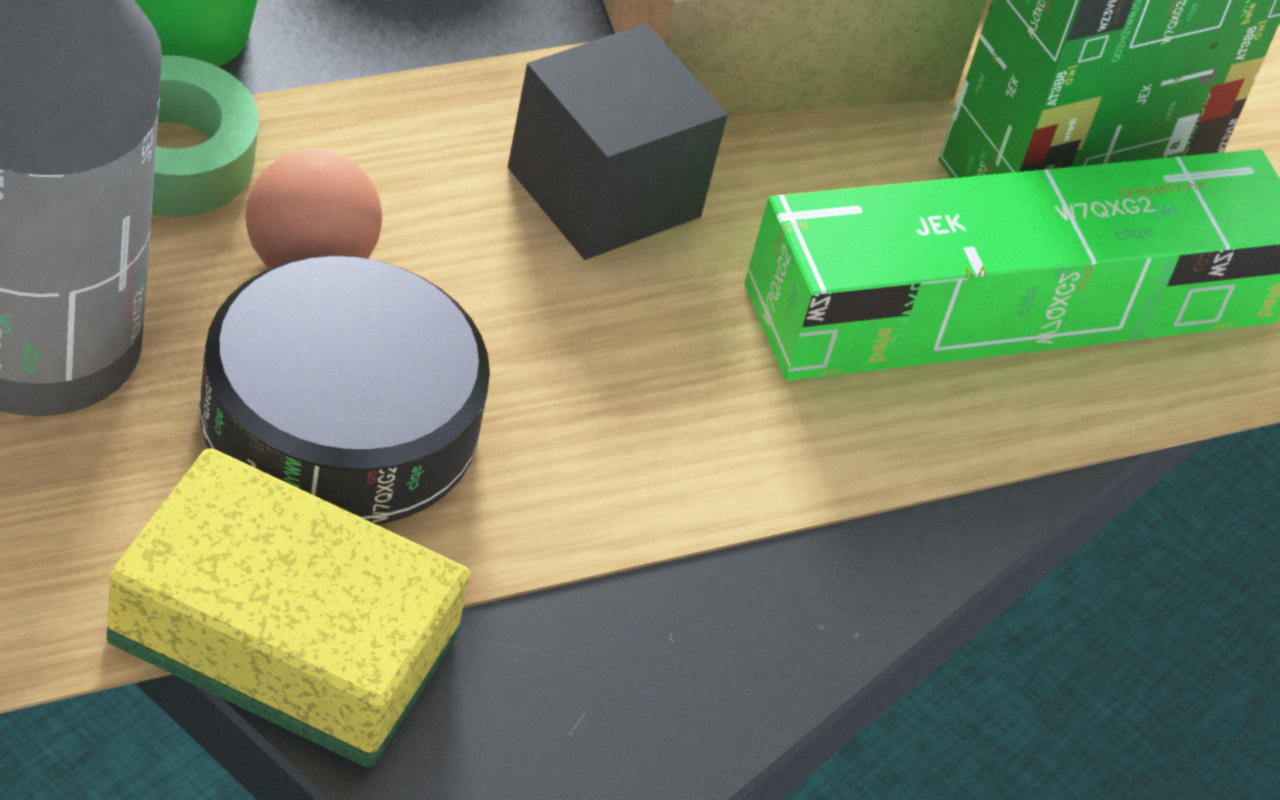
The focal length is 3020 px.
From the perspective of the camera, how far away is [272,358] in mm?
890

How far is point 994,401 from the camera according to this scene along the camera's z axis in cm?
97.7

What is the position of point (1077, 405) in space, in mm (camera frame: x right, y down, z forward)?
(142, 2, 982)

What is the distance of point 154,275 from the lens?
0.952 m

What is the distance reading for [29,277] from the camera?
0.861 metres

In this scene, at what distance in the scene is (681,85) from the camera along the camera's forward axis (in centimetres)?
98.1

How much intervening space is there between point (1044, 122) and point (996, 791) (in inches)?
41.60

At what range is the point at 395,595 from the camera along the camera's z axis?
843 mm

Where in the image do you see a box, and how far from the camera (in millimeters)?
(1016, 262), 960 millimeters

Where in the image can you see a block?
(615, 140)

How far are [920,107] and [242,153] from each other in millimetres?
248

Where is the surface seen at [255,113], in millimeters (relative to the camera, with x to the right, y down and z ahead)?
(-125, -93, 980)

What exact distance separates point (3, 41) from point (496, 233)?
8.71 inches

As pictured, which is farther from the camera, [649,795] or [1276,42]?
[1276,42]

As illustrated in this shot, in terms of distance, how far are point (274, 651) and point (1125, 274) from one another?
0.317 metres

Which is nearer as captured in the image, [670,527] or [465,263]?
[670,527]

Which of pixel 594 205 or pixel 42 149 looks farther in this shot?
pixel 594 205

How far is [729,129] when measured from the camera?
3.417 ft

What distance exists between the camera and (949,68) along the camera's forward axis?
105.8 cm
